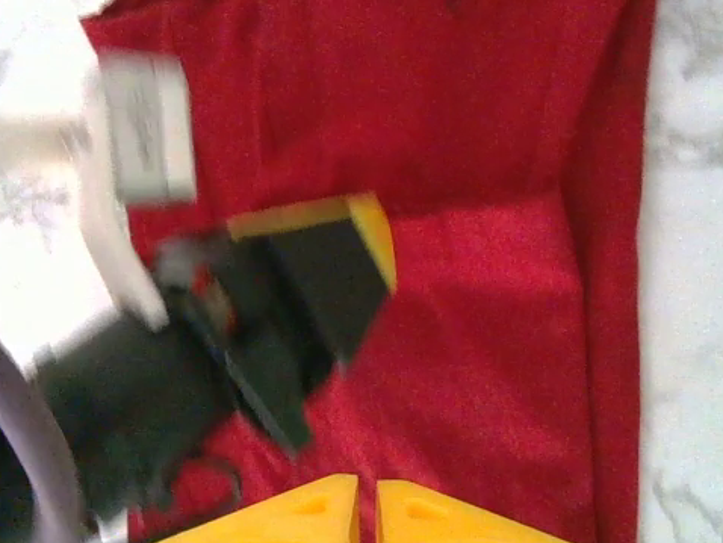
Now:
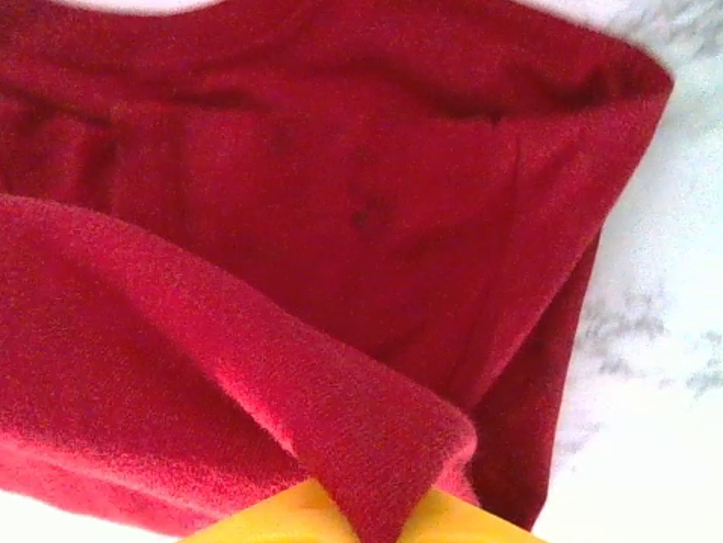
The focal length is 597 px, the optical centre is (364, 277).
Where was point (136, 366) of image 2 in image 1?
hidden
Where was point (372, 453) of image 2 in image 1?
moved
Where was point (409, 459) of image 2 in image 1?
on the gripper
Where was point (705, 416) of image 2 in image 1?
out of view
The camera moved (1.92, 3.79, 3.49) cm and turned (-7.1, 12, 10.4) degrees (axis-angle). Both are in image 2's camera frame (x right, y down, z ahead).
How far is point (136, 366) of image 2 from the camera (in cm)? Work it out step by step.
Match in image 1: hidden, so can't triangulate
Estimated depth ≈ 14.1 cm
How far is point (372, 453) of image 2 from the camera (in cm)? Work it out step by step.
Match in image 1: it moved, so can't triangulate
Estimated depth ≈ 8.7 cm
